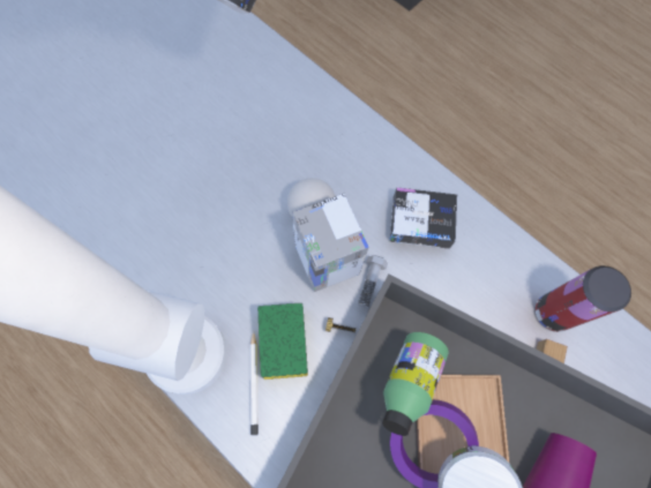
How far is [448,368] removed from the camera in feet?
2.170

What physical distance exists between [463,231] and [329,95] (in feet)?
0.960

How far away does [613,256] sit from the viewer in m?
1.630

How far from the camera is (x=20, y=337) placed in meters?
1.483

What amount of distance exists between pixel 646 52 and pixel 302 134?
5.664ft

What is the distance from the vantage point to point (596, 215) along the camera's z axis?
1676 millimetres

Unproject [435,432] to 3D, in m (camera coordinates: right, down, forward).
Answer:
(0.136, 0.233, 0.632)

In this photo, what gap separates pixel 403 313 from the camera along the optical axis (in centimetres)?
68.4

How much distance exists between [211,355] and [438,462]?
305 millimetres

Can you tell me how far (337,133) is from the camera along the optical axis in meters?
0.777

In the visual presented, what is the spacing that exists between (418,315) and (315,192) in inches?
8.39

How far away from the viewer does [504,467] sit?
52.9 centimetres

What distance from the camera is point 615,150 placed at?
175.9cm

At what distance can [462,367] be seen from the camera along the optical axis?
2.174 feet

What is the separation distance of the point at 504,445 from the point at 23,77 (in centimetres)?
87.0

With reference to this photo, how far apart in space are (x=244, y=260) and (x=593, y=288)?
0.429 m

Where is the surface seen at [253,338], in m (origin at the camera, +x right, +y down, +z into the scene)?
(-0.094, 0.123, 0.661)

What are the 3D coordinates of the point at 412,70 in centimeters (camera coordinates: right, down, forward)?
(30.9, -61.4, 184.3)
